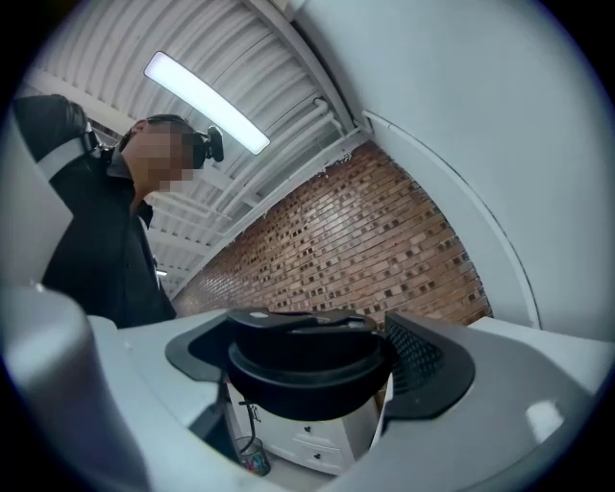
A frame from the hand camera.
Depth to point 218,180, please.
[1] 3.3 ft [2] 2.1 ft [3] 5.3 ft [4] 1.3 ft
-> 3
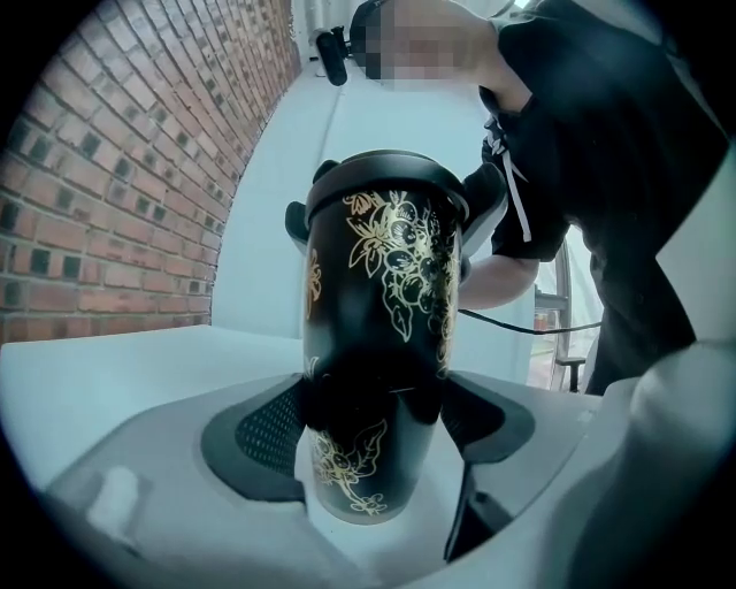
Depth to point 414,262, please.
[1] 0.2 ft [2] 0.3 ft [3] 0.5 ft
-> 2
